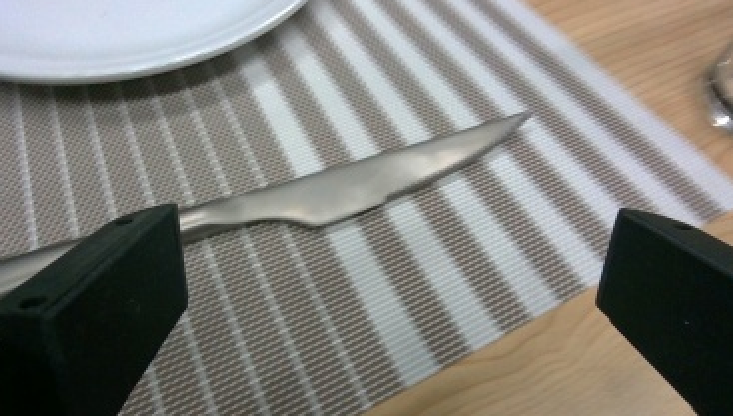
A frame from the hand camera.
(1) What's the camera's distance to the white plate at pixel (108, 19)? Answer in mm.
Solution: It's roughly 197 millimetres from the lens.
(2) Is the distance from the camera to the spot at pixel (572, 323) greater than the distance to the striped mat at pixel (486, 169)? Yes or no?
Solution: no
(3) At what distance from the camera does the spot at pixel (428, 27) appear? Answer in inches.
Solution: Looks like 8.4 inches.
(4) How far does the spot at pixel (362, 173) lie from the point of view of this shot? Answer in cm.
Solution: Its depth is about 15.6 centimetres.
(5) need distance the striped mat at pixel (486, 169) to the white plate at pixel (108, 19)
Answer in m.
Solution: It's about 0.184 metres.
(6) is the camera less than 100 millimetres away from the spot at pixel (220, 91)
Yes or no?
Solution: no
